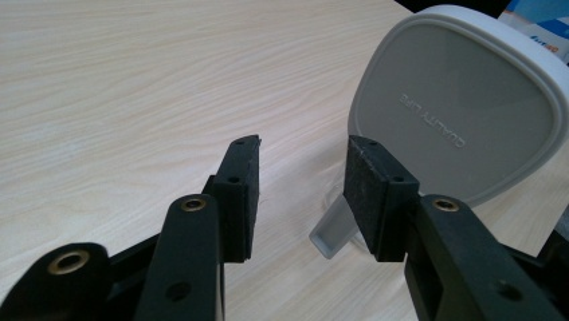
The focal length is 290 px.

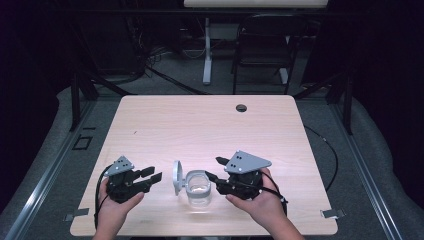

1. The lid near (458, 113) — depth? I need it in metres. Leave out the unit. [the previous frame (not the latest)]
0.110
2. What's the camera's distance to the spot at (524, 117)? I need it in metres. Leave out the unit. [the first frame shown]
0.096
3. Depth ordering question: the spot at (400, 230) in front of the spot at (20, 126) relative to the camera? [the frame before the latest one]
Yes.
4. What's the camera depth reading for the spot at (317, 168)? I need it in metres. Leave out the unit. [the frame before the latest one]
0.276
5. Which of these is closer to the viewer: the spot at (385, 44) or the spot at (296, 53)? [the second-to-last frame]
spot at (385, 44)
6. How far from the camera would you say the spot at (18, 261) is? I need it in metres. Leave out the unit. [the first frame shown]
0.181
